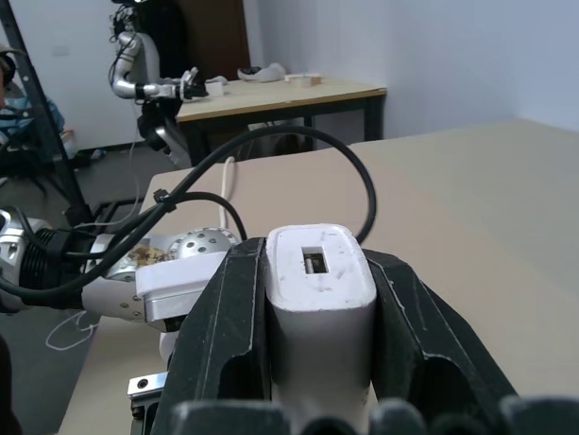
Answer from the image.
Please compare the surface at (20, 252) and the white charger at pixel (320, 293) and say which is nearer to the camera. white charger at pixel (320, 293)
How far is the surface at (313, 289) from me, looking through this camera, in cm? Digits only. 7
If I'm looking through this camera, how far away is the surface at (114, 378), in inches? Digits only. 11
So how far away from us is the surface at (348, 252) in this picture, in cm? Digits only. 8
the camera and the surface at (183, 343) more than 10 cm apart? No
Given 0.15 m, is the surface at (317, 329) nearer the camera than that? Yes
